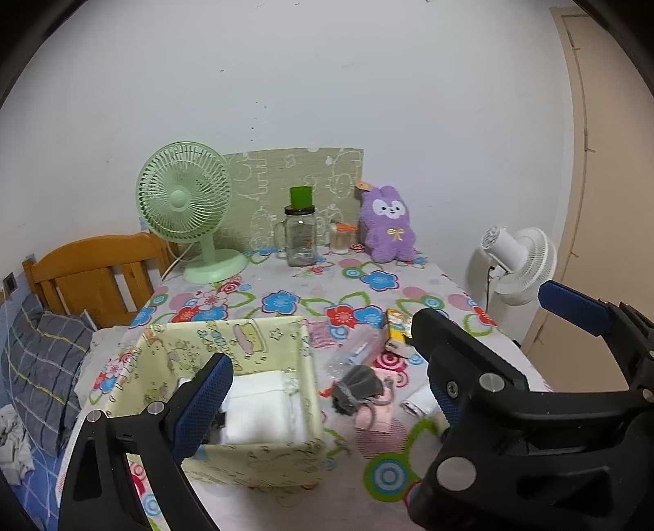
1. how far away is the surface at column 264, row 150 from the camera in this shot
Answer in metres. Tell me briefly.
Roughly 0.583 metres from the viewpoint.
2. How far away from the viewer does the surface at column 511, row 156 sit, in metres? Answer in a sentence.
That's 0.661 metres.
3. I'd like the distance from the camera to the surface at column 221, row 213. Answer in metres. Answer in a sentence.
I'd estimate 0.465 metres.
4. Assess if the surface at column 413, row 143 is at a larger distance from the camera than the surface at column 461, row 312. True or false?
True.
5. Along the viewing direction, how far away is the surface at column 225, row 264, in metres? Tell me briefly.
0.576 metres from the camera.
6. From the camera, how far is the surface at column 485, row 98, in metres? Answer in a sentence.
It's 0.550 metres away.
7. I need the actual distance from the surface at column 485, row 98 to the surface at column 221, row 213, not the on-screen one. Answer in metres. Answer in a sentence.
The distance is about 0.900 metres.
8. How far are the surface at column 461, row 312 and the surface at column 511, row 156 from each other, in metres? Answer in a sentence.
It's about 0.721 metres.
